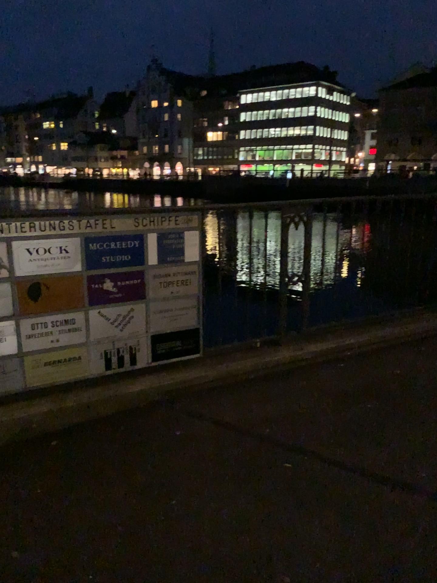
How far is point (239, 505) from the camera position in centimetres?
196

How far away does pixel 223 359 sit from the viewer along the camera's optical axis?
320cm

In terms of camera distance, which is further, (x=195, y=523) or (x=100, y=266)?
(x=100, y=266)

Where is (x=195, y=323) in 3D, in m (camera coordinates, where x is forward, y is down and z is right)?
(2.99, 0.24, -0.14)

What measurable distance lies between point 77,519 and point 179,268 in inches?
56.5

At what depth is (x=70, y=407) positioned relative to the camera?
104 inches

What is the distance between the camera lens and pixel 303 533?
1.81 metres

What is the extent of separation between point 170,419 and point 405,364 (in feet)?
5.60

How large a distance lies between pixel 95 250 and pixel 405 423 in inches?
74.5

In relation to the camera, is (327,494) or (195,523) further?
(327,494)

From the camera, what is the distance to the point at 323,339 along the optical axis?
3.57 m

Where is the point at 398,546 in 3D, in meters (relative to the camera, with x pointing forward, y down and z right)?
(1.73, 0.94, 0.65)

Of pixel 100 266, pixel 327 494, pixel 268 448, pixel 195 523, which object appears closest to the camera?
pixel 195 523

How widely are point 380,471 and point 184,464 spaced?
2.90ft

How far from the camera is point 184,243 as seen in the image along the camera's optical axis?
285cm

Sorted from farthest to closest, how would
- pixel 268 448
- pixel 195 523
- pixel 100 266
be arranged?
pixel 100 266
pixel 268 448
pixel 195 523

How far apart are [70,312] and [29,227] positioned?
496mm

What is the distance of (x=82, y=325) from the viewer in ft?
8.73

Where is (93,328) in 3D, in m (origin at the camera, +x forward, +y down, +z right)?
(2.69, 0.24, -0.69)

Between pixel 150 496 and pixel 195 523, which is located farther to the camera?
pixel 150 496

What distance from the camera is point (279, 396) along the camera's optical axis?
289 cm

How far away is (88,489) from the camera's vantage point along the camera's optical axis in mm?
2098

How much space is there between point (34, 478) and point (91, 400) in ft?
1.89
